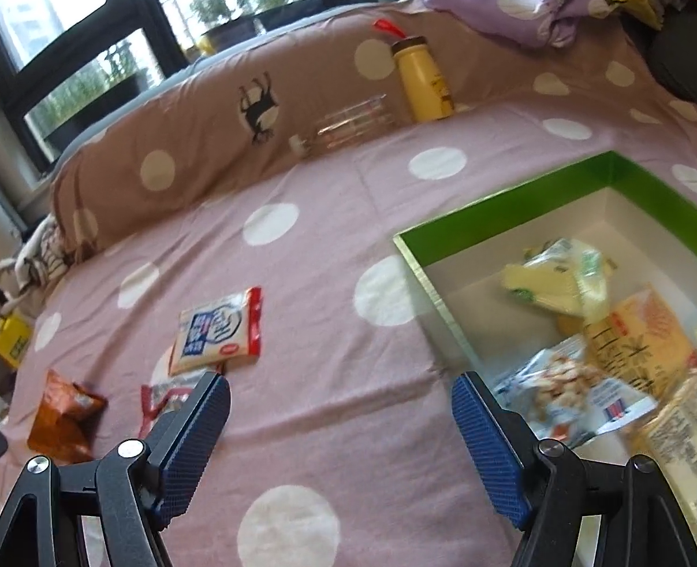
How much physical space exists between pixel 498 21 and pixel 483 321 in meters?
0.484

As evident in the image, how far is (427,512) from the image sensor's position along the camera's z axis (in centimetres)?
16.1

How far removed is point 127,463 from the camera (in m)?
0.062

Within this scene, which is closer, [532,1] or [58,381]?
[58,381]

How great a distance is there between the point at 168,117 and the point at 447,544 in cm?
64.1

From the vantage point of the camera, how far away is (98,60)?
828 millimetres

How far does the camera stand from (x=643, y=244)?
217mm

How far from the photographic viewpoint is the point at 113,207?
0.532 m

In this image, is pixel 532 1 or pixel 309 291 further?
pixel 532 1

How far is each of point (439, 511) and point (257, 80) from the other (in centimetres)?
58.3

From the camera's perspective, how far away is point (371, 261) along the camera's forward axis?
0.312 meters

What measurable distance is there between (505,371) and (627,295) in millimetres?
118

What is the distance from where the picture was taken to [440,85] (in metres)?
0.463

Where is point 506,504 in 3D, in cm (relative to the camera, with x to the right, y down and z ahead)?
(3.8, 5.3, 6.7)

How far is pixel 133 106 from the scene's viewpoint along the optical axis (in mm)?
515

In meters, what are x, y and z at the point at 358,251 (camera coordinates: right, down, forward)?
(0.009, -0.029, 0.325)

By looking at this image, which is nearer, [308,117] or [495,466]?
[495,466]

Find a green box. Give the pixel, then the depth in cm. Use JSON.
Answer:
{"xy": [577, 175], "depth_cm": 22.1}
